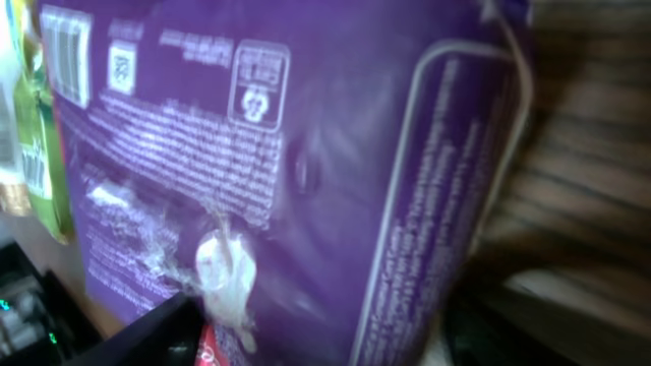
With a horizontal ruler's zero at the left edge of the photo, which has the smaller reading, the purple packet at (290, 128) or the green packet at (44, 168)?
A: the green packet
B: the purple packet
Answer:
A
Would moving the green packet at (44, 168) a bit to the right, as the camera sees it, bring it sideways closer to the purple packet at (290, 128)?
A: no
B: yes
Answer:
B
Using a camera frame where z increases straight out from the lens, is the z value of the green packet at (44, 168) larger than that of the purple packet at (290, 128)?
A: no
B: yes
Answer:
B
